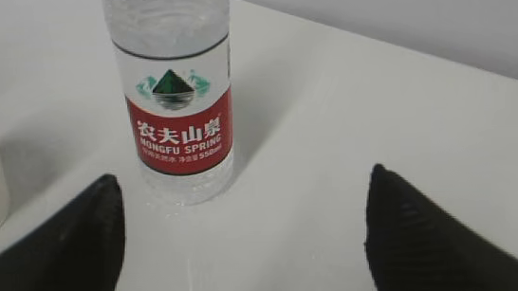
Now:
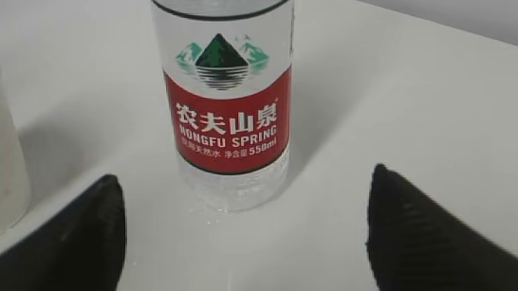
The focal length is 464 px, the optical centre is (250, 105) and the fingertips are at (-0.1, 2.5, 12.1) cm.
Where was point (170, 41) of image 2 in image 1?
[130, 74]
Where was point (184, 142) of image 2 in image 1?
[145, 151]
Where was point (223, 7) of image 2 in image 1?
[172, 49]
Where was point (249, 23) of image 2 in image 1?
[194, 60]
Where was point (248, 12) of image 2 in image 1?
[192, 53]
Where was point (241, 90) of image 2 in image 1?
[190, 109]
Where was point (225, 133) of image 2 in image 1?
[178, 142]
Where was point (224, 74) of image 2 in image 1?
[176, 98]
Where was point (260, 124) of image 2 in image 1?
[207, 134]
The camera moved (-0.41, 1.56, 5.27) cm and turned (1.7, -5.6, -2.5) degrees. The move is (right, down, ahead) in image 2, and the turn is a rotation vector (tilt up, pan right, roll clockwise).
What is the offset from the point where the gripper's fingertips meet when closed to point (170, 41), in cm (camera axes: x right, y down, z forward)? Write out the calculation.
In image 1: (130, 74)
Lens distortion: small
Without the rotation = (130, 74) rotated by (-1.7, 5.6, 2.5) degrees = (179, 84)
Disparity in y = 84 − 41 = 43 px
Pixels from centre = 84 − 105 = -21 px
Depth = (focal length × move down − pixels from centre × move ahead) ÷ disparity = (464 × 1.56 − (-21) × 5.27) ÷ 43 = (723.84 − (-110.67)) ÷ 43 = 834.51 ÷ 43 = 19.4 cm
Right of the camera = (x − centre x) × depth ÷ focal length = (170 − 250) × 19.4 ÷ 464 = -3.3 cm
Down from the camera = (y − centre y) × depth ÷ focal length = (41 − 105) × 19.4 ÷ 464 = -2.7 cm
From the fingertips = (right, down, depth) − fingertips = (-3.3, -2.7, 19.4) − (-0.1, 2.5, 12.1) = (-3.2, -5.2, 7.3) cm
Between the fingers? no
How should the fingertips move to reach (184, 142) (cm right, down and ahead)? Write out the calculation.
In image 1: (145, 151)
Lens distortion: small
Without the rotation = (145, 151) rotated by (-1.7, 5.6, 2.5) degrees = (189, 160)
Disparity in y = 160 − 142 = 18 px
Pixels from centre = 160 − 105 = 55 px
Depth = (focal length × move down − pixels from centre × move ahead) ÷ disparity = (464 × 1.56 − 55 × 5.27) ÷ 18 = (723.84 − 289.85) ÷ 18 = 433.99 ÷ 18 = 24.1 cm
Right of the camera = (x − centre x) × depth ÷ focal length = (184 − 250) × 24.1 ÷ 464 = -3.4 cm
Down from the camera = (y − centre y) × depth ÷ focal length = (142 − 105) × 24.1 ÷ 464 = 1.9 cm
From the fingertips = (right, down, depth) − fingertips = (-3.4, 1.9, 24.1) − (-0.1, 2.5, 12.1) = (-3.3, -0.6, 12.0) cm
Between the fingers? no
